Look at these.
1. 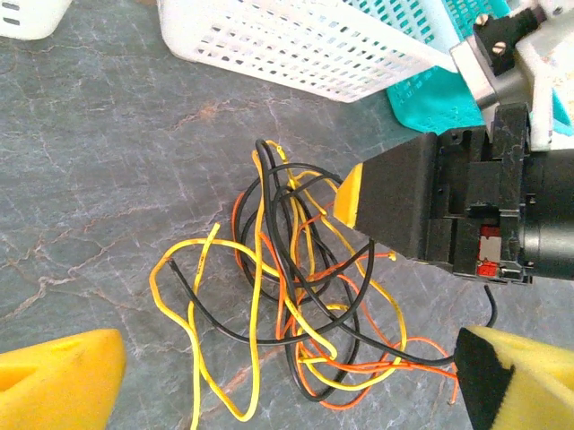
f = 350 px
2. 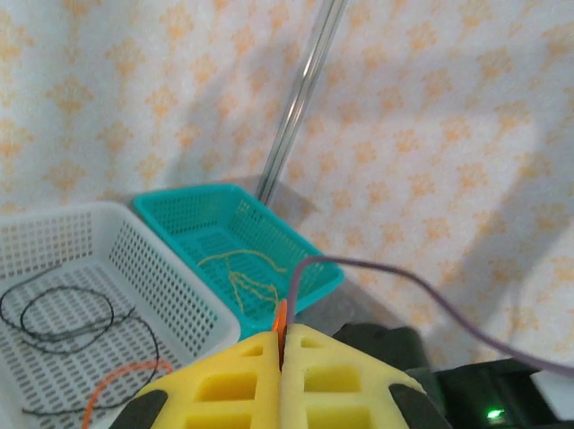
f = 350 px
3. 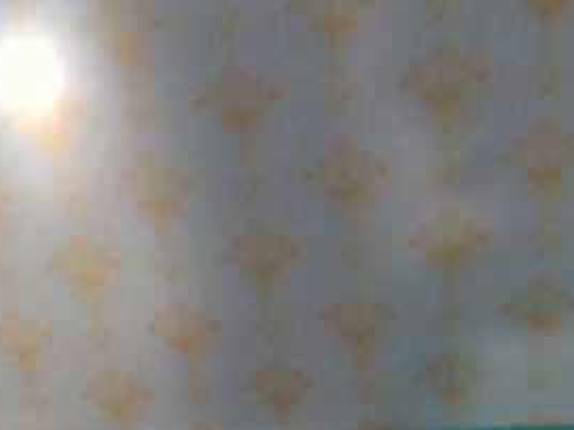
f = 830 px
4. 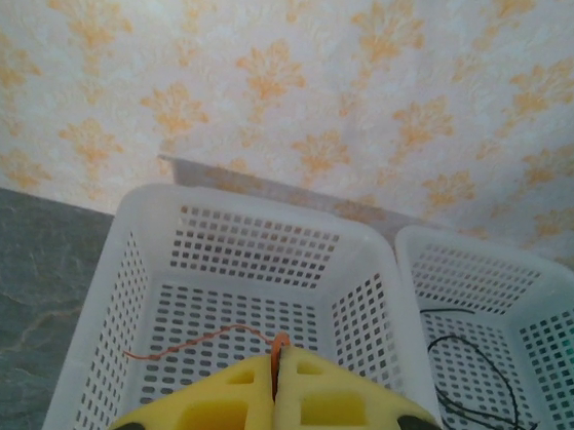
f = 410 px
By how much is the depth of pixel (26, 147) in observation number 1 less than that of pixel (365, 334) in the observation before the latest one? 0.483 m
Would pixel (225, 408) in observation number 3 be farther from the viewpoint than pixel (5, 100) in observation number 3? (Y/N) Y
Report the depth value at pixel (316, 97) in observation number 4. 0.350 m
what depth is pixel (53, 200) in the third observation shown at 0.637 m
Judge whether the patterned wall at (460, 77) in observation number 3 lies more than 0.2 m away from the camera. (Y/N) Y
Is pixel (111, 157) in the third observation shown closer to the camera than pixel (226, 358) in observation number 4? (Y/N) N
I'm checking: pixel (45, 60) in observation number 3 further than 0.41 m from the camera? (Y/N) Y
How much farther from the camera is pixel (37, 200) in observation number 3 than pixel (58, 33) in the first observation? 0.426 m
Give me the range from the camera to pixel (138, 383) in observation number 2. 0.462 m
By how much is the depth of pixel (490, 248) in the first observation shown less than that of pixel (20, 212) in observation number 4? 0.285 m
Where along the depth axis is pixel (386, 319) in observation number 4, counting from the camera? 0.371 m
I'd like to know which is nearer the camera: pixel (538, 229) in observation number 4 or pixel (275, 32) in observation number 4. pixel (275, 32) in observation number 4
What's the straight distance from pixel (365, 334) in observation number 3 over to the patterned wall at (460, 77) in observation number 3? 0.217 m
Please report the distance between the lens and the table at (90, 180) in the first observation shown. 0.189 m
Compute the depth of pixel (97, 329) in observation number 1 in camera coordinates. 0.165 m
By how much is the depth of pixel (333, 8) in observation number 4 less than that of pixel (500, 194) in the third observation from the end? 0.335 m
